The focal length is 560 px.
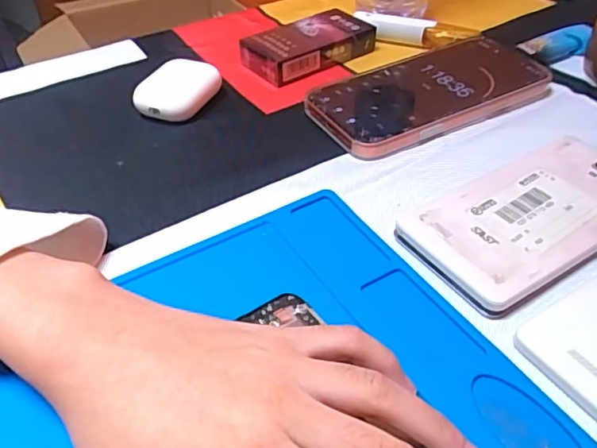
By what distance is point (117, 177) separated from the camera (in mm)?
340

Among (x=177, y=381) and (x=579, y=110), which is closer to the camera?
(x=177, y=381)

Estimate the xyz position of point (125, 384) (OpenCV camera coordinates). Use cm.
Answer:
(-5.9, 5.5, 19.1)

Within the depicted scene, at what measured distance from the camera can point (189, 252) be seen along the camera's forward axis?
0.936 ft

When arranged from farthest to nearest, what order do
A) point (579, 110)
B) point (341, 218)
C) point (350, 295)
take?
point (579, 110), point (341, 218), point (350, 295)

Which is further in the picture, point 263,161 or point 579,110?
point 579,110

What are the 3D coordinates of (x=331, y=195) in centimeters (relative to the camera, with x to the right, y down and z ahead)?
(1.9, -1.6, 31.4)

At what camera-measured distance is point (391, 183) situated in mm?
328

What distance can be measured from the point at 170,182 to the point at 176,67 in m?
0.111

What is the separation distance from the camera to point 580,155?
1.074 feet

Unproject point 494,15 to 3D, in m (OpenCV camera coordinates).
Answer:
(0.177, -0.188, 0.503)

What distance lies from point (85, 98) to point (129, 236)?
0.548ft

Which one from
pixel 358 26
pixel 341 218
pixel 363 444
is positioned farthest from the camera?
pixel 358 26

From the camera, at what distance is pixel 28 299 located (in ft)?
0.671

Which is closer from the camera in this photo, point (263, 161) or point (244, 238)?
point (244, 238)

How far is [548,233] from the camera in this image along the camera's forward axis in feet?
0.915

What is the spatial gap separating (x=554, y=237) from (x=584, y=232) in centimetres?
1.6

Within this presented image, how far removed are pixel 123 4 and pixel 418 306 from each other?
0.964m

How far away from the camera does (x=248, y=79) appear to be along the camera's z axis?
42.6 centimetres

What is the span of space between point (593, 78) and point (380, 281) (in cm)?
26.8

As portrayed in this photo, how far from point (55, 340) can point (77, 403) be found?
2.3 centimetres

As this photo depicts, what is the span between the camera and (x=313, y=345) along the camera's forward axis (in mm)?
212

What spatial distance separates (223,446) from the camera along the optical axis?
0.175m
